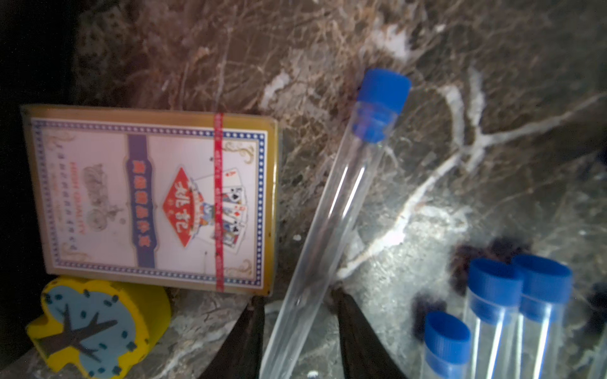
How far from the camera would you say the capped test tube at <332, 210> is? Answer in cm. Return JSON. -> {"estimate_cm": 8.9}
So how far away from us is pixel <338, 256> in this picture? Answer in cm. Return JSON. -> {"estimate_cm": 9.3}
please estimate depth for pixel <280, 333>
Answer in cm. Return JSON. -> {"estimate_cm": 10.1}
Find the depth of pixel <506, 293>. Answer in cm. Return JSON. -> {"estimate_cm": 7.6}
In this picture, how far from the camera is pixel <267, 159>? Answer in cm. Return JSON. -> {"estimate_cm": 6.9}
